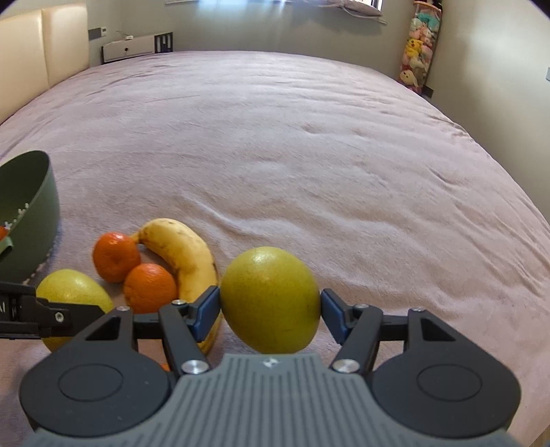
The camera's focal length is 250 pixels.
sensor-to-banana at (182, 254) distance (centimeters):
21.0
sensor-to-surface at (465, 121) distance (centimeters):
138.6
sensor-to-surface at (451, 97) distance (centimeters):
147.4
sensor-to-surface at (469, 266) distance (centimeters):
25.6
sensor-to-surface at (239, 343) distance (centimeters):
18.8
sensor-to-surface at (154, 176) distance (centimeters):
32.4
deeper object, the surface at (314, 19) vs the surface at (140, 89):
surface at (314, 19)
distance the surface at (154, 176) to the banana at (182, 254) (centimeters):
17.1
